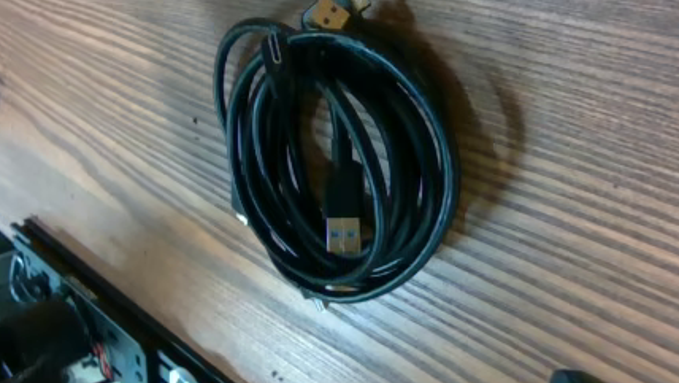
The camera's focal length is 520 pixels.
(1) What's the as-the-crow-flies distance from pixel <167, 97> to pixel <32, 382>? Give it in mm.
Solution: 245 mm.
(2) Check if pixel <552, 275> is closer to camera than pixel <153, 115>. (Y/N)
Solution: Y.
(3) Pixel <32, 382> or pixel <167, 97>: which one is farther away from the camera?
Solution: Pixel <167, 97>.
(4) Any idea how far pixel <65, 352> is from pixel <153, 115>? Give it in mm.
Solution: 216 mm.
(5) From this vantage point, how far off is pixel <330, 24>? Give it in mm.
Solution: 182 mm.
